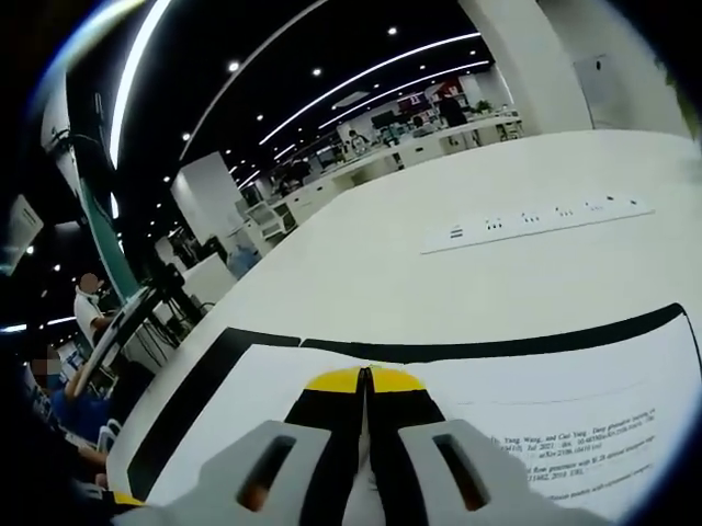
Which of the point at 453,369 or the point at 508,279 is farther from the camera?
the point at 508,279

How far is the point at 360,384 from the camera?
0.089 metres

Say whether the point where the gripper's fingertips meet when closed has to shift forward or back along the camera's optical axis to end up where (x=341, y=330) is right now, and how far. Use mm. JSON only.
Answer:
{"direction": "forward", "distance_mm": 60}

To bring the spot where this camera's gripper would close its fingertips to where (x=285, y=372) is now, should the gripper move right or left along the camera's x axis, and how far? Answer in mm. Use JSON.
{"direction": "left", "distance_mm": 62}

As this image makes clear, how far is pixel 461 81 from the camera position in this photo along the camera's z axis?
4.266 m

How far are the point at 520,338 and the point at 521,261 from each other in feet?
0.243

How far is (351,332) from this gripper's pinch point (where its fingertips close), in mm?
54

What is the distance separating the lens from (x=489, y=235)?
0.652ft

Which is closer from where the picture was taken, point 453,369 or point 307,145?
point 453,369

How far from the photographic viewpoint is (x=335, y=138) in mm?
5021

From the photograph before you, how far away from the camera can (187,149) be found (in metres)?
2.831

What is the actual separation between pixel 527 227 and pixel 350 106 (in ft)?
20.581

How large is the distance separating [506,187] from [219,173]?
16.673 feet

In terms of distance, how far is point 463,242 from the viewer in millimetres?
210

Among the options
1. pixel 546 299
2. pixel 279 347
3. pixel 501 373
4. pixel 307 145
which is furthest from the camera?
pixel 307 145

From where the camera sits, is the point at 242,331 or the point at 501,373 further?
the point at 242,331

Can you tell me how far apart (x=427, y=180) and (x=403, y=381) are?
19.15 inches

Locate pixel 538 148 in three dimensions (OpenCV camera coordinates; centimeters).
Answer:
(42.4, -28.6, 37.3)

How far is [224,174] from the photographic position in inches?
154.88

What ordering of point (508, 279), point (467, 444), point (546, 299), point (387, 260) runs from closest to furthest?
1. point (467, 444)
2. point (546, 299)
3. point (508, 279)
4. point (387, 260)

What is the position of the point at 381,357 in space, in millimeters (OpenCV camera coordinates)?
(14, 57, 141)

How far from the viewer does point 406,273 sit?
0.695 ft

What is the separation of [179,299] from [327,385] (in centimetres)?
52.2

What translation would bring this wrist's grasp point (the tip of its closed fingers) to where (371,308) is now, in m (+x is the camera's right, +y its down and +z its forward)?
(0.005, -0.028, 0.068)

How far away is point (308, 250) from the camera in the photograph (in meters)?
0.420

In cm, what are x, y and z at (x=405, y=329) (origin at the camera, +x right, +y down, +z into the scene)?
(3.1, 4.2, 15.5)

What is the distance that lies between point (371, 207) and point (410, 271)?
11.87 inches
